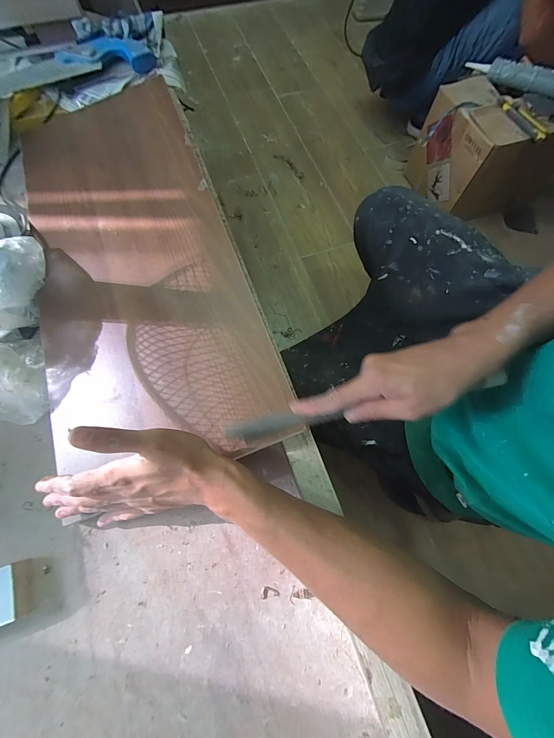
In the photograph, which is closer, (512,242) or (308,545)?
(308,545)

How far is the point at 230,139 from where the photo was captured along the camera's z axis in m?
1.103

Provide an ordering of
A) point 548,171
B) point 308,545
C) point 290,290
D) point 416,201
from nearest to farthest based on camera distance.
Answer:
1. point 308,545
2. point 416,201
3. point 290,290
4. point 548,171

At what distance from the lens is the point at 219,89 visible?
119.0 centimetres

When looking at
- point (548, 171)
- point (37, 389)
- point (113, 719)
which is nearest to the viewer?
point (113, 719)

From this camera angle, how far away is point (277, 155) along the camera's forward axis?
108.9cm

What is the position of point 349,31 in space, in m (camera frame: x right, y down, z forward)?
(0.330, -1.532, 1.357)

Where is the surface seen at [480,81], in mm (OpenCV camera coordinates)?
(561, -795, 825)

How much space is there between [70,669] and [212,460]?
0.251m

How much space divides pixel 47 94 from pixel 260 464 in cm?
75.8

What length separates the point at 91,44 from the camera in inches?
21.91

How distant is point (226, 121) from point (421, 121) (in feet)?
2.362

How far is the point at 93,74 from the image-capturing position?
0.552 metres

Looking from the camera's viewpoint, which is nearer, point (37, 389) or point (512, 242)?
point (37, 389)

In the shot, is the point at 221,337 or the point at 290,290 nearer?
the point at 221,337

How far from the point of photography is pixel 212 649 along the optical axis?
30.4 cm

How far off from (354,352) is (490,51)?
3.230 feet

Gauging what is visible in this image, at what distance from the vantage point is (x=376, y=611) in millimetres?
231

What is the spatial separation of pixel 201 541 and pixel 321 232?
93.3 cm

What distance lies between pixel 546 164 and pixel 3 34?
150.0 centimetres

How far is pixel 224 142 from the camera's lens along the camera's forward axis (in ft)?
3.603

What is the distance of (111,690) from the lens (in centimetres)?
28.8

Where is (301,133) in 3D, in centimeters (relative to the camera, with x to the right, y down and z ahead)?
(9.3, -89.0, 112.9)
